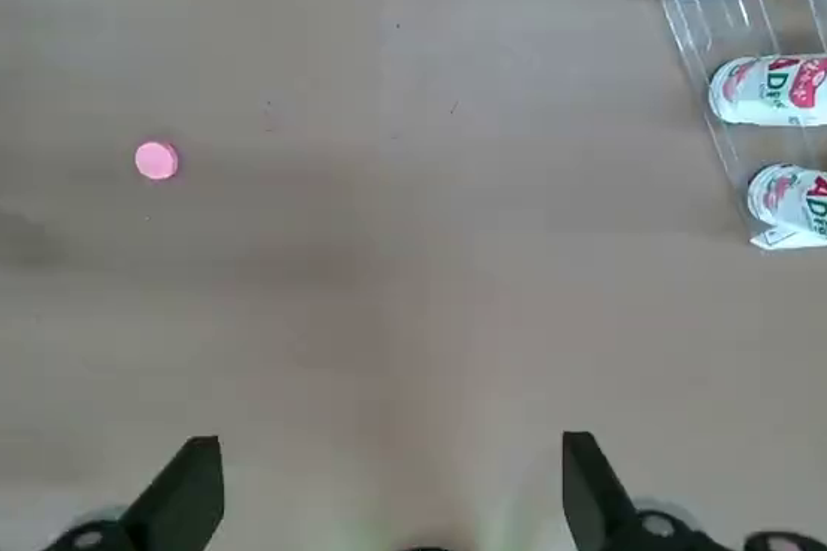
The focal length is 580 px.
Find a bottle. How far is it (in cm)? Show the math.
Pixel: (766, 90)
Edges: (806, 55), (806, 124)
Size in pixels = 124 - 55 = 69 px
True size ≈ 5.6 cm
Distance from the camera = focal length × true size / size in pixels = 580 × 5.6 / 69 = 47.1 cm
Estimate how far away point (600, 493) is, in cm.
10.9
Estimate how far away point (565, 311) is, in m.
0.660
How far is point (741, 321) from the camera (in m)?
0.670
